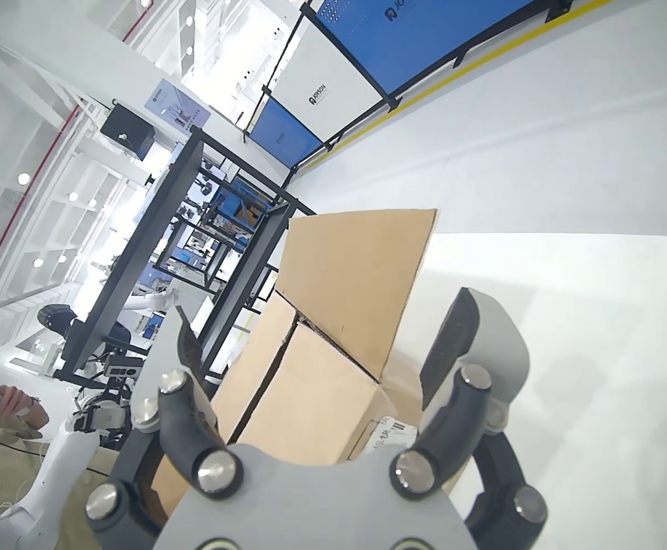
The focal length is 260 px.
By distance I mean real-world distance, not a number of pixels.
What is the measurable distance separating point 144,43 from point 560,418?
215.18 inches

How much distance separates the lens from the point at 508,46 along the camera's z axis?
156.1cm

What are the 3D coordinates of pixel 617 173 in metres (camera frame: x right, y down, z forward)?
(0.893, -0.318, 0.766)

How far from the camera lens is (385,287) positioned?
0.187 m

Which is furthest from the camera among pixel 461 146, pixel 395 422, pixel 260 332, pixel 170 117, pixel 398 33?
pixel 170 117

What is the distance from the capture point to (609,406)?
0.621 ft

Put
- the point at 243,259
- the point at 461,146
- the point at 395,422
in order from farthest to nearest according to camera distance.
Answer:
the point at 461,146, the point at 243,259, the point at 395,422

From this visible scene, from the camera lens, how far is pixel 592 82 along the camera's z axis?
976mm

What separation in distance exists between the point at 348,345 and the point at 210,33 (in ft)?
18.195

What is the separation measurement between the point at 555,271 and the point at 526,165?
1.062 meters

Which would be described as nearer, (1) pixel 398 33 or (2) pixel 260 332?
(2) pixel 260 332

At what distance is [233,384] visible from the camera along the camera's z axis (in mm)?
390

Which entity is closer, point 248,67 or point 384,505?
point 384,505

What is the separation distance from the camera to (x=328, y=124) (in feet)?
10.386

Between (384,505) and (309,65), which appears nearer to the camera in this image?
(384,505)

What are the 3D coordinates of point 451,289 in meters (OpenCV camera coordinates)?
(0.161, 0.023, 0.358)

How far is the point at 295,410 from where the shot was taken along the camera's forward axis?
23.0 cm

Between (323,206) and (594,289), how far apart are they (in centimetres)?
251.5

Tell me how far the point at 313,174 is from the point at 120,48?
115.67 inches

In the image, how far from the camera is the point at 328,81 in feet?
8.641

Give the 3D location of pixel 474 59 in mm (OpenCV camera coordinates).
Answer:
(1010, -1535, 1808)

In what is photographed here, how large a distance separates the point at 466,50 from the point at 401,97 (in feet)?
2.372

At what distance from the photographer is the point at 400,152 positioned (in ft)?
6.427
